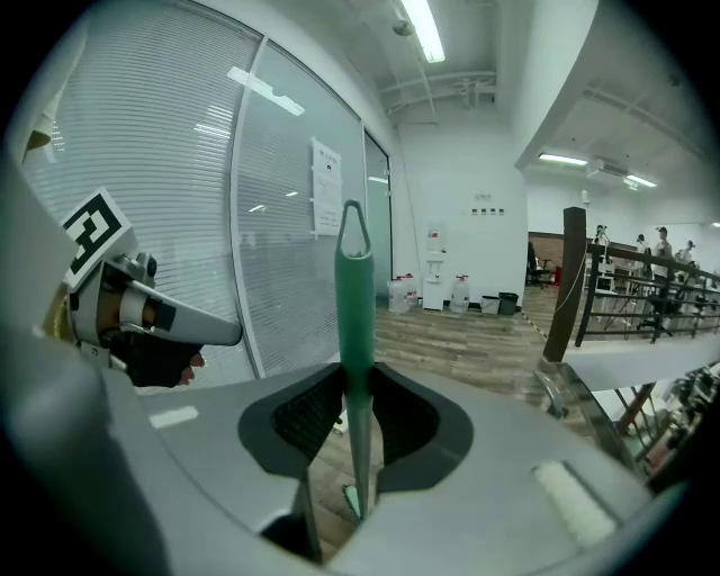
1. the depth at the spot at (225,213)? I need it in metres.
Somewhere near 0.585 metres.
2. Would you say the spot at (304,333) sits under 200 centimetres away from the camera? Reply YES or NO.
YES
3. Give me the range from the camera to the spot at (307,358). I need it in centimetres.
110.5 centimetres from the camera.
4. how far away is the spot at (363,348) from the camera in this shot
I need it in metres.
It's roughly 0.097 metres from the lens.
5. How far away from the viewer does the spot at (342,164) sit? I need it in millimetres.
The camera is 1248 millimetres from the spot at (342,164).
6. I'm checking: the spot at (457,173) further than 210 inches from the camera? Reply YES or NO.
NO
